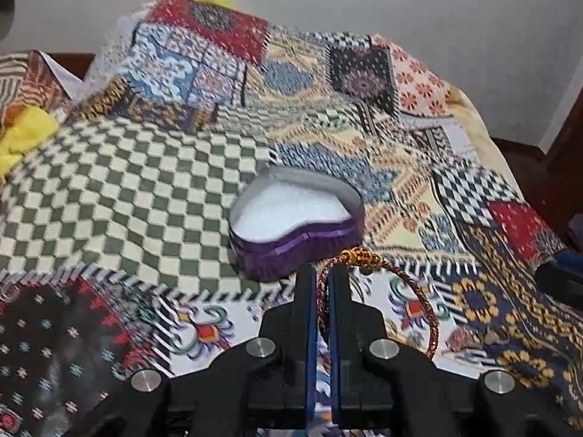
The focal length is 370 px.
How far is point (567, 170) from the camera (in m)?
1.82
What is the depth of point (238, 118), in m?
0.48
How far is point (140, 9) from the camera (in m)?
0.62
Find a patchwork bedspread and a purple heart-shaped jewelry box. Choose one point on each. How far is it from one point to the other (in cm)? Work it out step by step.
Patchwork bedspread: pixel (108, 222), depth ≈ 23.5 cm
Purple heart-shaped jewelry box: pixel (308, 239), depth ≈ 25.0 cm
Gap across the image ≈ 14.7 cm
Depth gap = 25.0 − 23.5 = 1.5 cm
Distance = √(gap across the image² + depth gap²) = √(14.7² + 1.5²) = 14.8 cm
